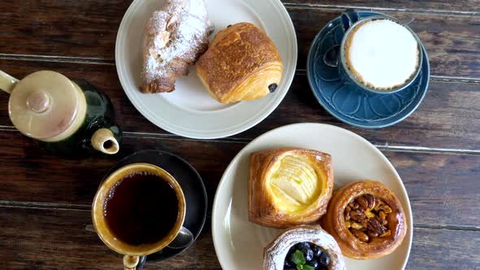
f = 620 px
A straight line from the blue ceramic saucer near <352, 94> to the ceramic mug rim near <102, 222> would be 33.9 cm long.
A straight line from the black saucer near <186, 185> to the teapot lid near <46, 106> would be 20.4 cm long.
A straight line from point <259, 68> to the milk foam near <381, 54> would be 14.7 cm long.
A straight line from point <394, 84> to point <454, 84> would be 11.6 cm long.
